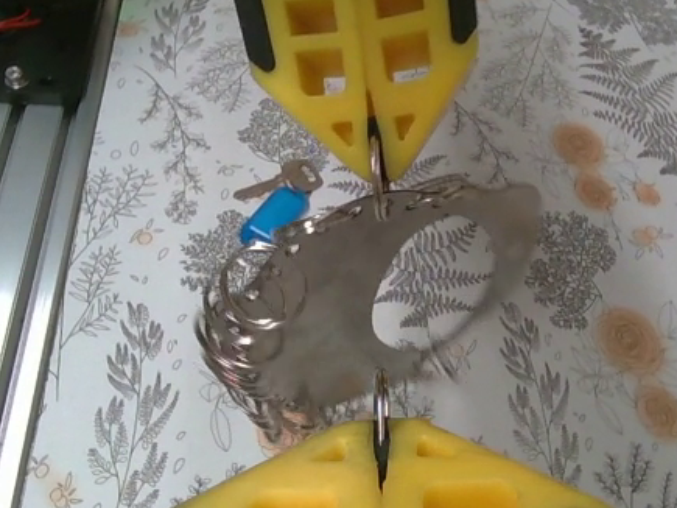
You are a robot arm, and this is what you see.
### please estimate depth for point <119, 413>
292 mm

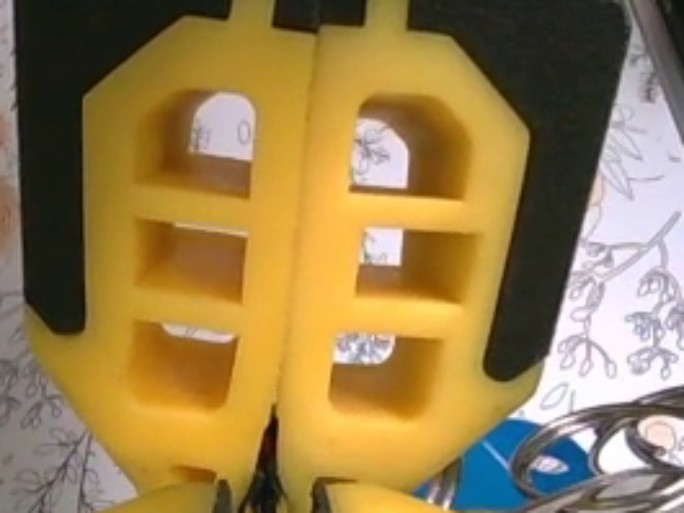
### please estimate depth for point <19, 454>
305 mm

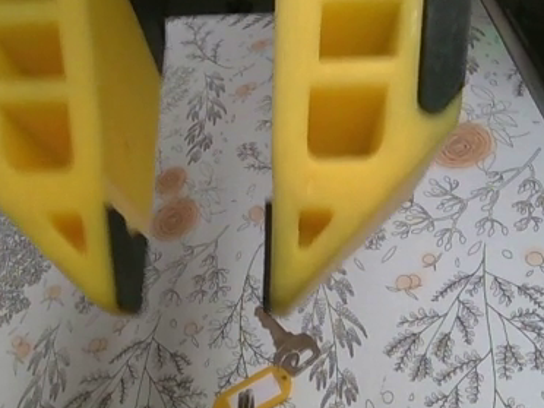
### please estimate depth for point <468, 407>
275 mm

